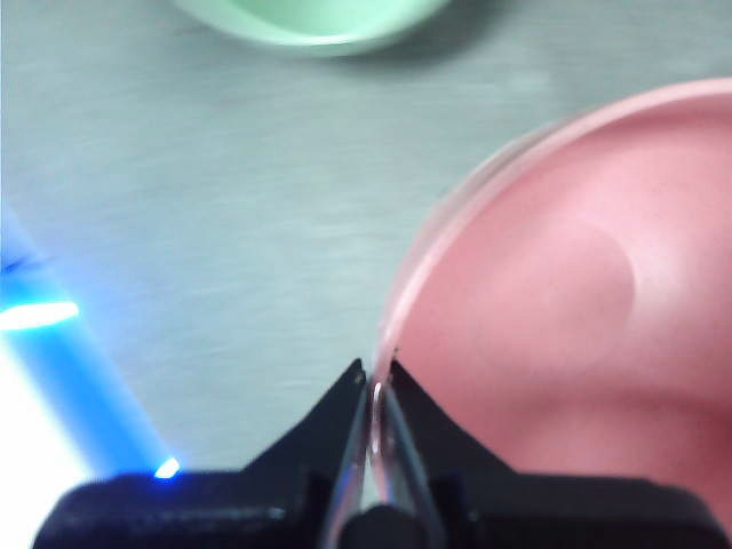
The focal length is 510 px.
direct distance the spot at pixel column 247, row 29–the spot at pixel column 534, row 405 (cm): 24
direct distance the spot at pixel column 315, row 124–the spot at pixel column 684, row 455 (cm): 23
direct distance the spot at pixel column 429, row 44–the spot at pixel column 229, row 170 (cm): 13
